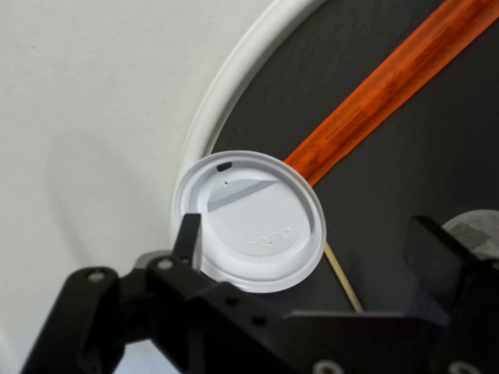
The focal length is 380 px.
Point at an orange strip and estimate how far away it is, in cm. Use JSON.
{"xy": [377, 95], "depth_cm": 21.5}
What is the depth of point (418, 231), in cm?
14.9
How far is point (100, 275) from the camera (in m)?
0.107
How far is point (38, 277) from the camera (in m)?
0.308
